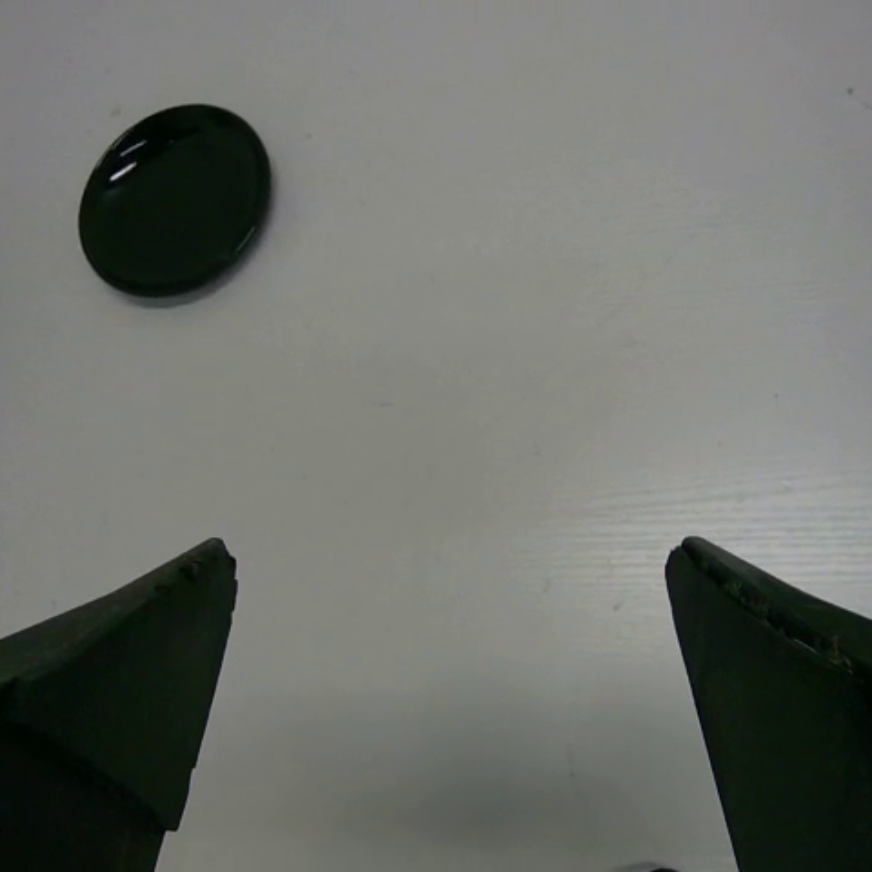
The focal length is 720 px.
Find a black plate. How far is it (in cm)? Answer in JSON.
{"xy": [173, 200], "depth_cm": 50.5}
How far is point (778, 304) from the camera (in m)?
0.392
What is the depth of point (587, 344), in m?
0.413
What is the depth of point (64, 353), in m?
0.505
